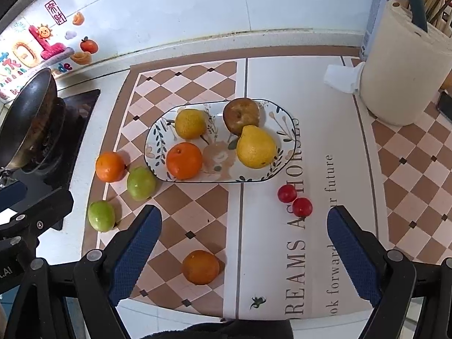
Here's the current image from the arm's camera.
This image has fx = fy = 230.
Question: Someone behind the camera has a finger on the orange at (184, 158). Should I tell them to slide it left or right to reach the lemon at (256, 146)?
Answer: Right

Question: A sideways reach starts at the lemon and ends at the orange at (184, 158). Which image direction is that, right or left?
Answer: Left

